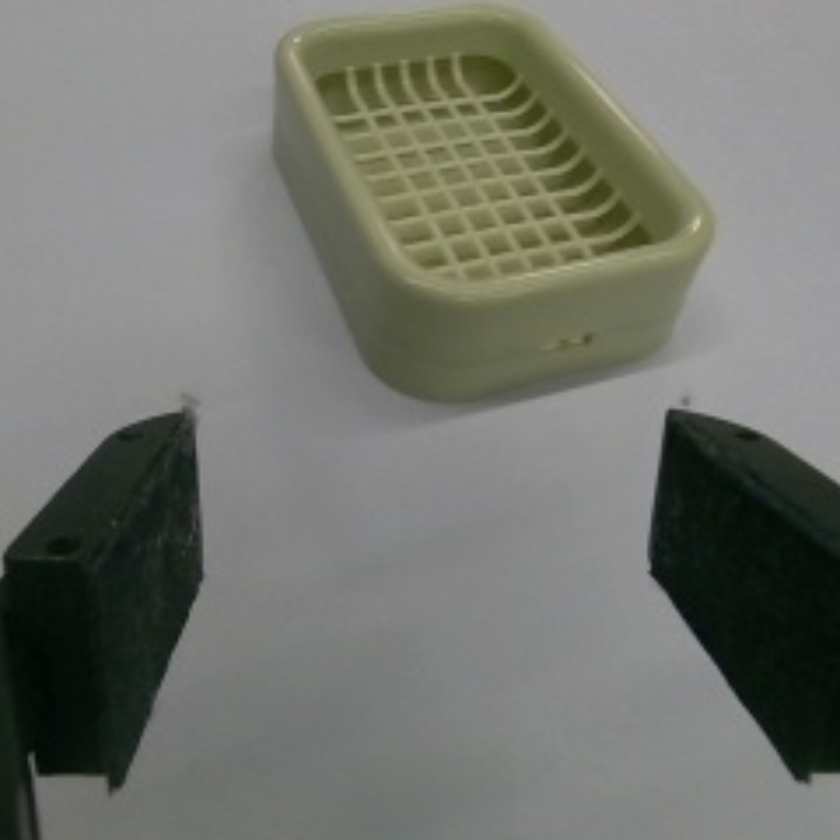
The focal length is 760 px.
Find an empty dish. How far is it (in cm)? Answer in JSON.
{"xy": [484, 194], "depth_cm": 20.4}
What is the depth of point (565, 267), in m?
0.168
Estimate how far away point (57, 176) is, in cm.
22.7
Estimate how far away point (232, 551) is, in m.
0.159
